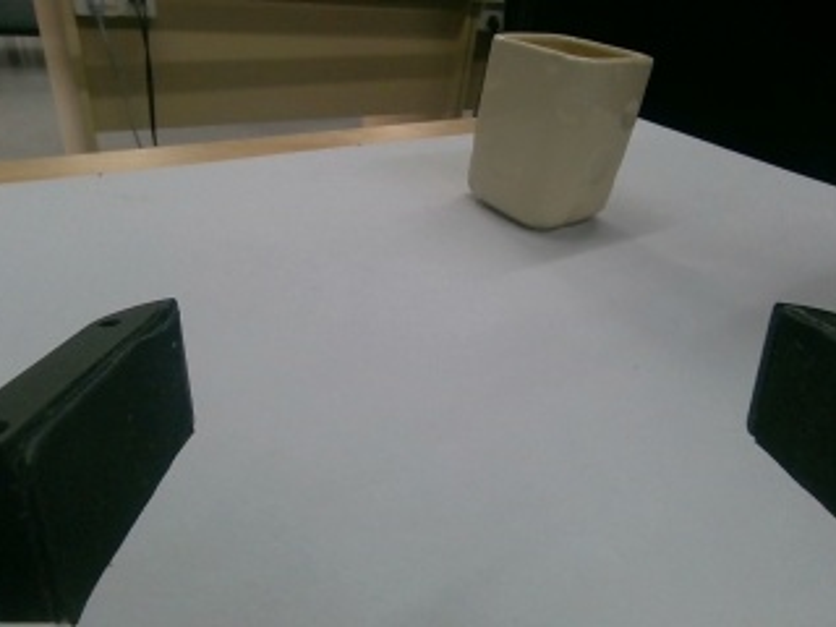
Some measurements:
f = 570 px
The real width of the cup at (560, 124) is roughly 0.096 metres.
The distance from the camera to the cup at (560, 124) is 0.333 metres.
